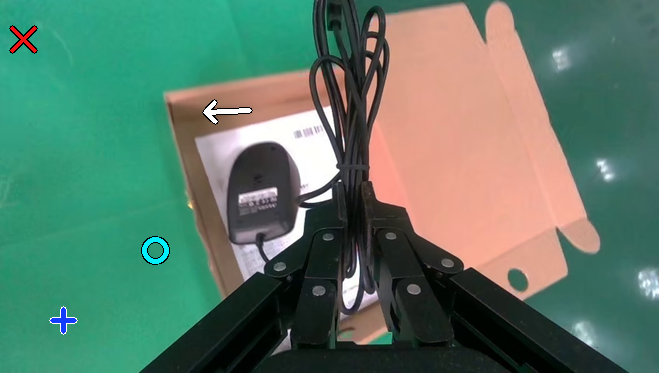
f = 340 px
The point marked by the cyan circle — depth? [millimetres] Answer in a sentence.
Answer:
The point marked by the cyan circle lies at roughly 288 mm from the camera.
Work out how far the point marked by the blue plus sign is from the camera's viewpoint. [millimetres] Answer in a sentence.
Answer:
The point marked by the blue plus sign is at a depth of 253 mm.
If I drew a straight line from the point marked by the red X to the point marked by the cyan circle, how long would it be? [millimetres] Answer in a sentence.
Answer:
Taking depth into account, the point marked by the red X and the point marked by the cyan circle are 209 mm apart.
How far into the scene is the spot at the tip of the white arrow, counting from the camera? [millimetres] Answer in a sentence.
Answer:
From the look of it, the spot at the tip of the white arrow is 317 mm from the camera.
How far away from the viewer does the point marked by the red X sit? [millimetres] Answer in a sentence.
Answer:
The point marked by the red X appears at a camera distance of 283 mm.
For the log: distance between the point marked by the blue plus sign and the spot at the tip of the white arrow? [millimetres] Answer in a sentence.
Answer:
The Euclidean distance from the point marked by the blue plus sign to the spot at the tip of the white arrow measures 201 mm.
